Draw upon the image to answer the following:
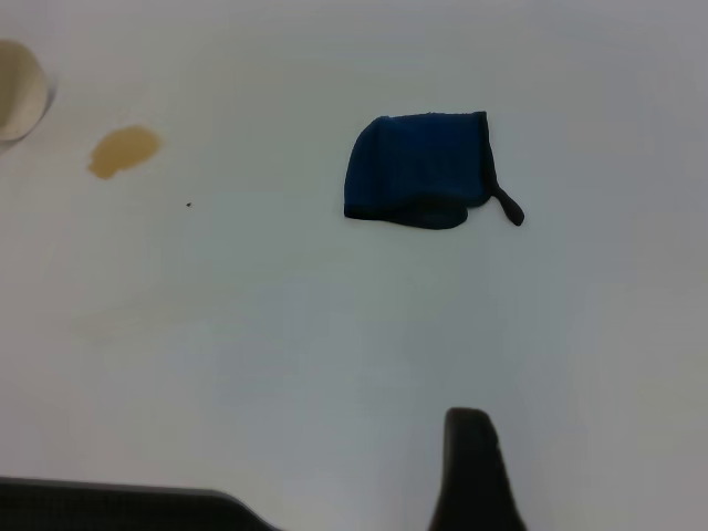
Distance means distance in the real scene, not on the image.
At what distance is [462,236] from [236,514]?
28.9 centimetres

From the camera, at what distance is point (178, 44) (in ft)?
2.342

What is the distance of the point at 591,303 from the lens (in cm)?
54.5

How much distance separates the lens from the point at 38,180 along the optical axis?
617 mm

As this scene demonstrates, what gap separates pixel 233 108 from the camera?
66.4 cm

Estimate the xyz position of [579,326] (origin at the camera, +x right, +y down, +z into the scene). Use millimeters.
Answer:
(182, 44, 534)

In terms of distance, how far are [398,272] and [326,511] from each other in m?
0.200

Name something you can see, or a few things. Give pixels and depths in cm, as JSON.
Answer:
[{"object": "tea stain", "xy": [123, 151], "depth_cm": 63.6}, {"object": "blue rag", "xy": [419, 173], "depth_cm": 60.4}]

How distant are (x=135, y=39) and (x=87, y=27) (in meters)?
0.057

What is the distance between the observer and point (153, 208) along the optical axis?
0.599 meters

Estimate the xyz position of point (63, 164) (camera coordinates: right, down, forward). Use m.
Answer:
(-0.263, -0.099, 0.627)

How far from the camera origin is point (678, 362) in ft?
1.697

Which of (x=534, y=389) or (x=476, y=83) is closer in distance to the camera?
(x=534, y=389)

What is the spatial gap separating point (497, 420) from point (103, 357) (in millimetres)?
302

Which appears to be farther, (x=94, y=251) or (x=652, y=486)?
(x=94, y=251)

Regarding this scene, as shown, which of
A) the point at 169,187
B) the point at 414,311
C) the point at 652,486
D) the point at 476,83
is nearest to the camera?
the point at 652,486

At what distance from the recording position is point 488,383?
50.9 centimetres

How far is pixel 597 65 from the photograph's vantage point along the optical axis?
2.271 feet
